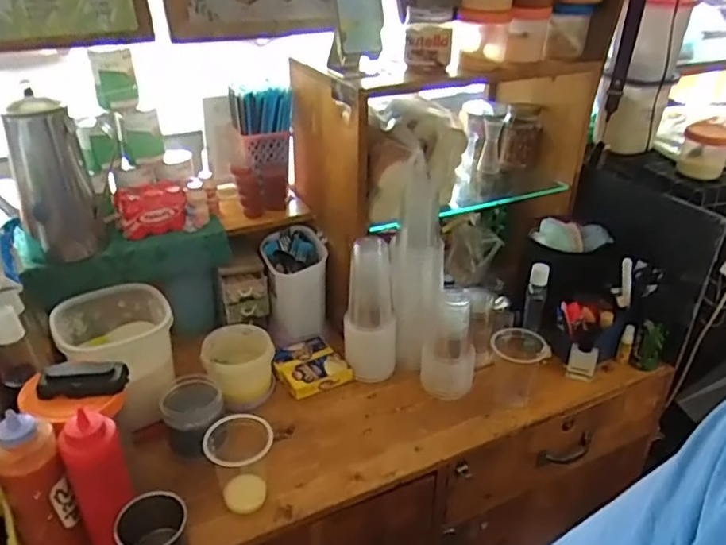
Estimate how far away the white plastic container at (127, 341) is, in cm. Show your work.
Edge pixels: (129, 283), (129, 431)
True span ≈ 23.3 cm
Apparent span = 431 - 283 = 148 px
Focal length ≈ 600 px
Distance = focal length × true span / apparent span = 600 × 23.3 / 148 = 94.5 cm
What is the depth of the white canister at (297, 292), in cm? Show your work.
Edge pixels: (290, 226), (305, 340)
True span ≈ 22.3 cm
Apparent span = √((305 - 290)² + (340 - 226)²) = 115 px
Distance = focal length × true span / apparent span = 600 × 22.3 / 115 = 116.3 cm
